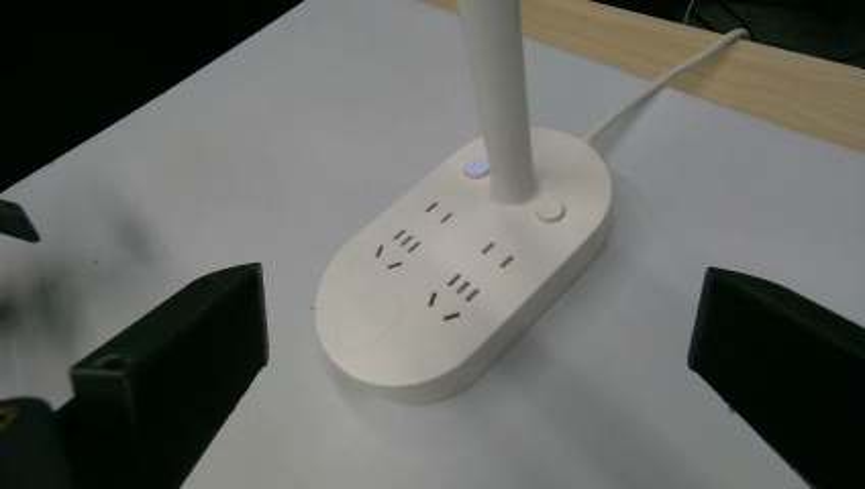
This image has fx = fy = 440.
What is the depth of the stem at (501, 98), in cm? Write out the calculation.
True span ≈ 2.1 cm
Edge pixels: (476, 101), (527, 97)
Apparent span = √((527 - 476)² + (101 - 97)²) = 51 px
Distance = focal length × true span / apparent span = 440 × 2.1 / 51 = 18.1 cm
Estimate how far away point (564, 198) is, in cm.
22.8
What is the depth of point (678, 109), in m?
0.281
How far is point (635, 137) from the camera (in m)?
0.277
